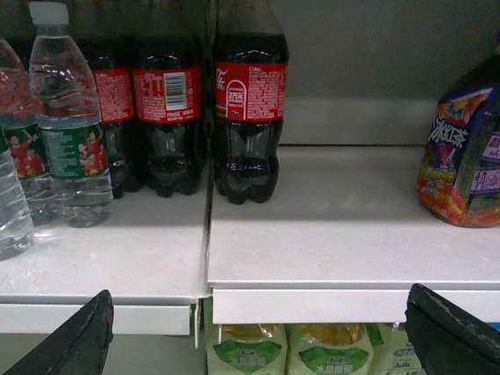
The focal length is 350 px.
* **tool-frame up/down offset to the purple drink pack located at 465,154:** 5.2 centimeters down
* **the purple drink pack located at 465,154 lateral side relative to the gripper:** Right
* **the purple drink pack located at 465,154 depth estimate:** 36.0 centimeters
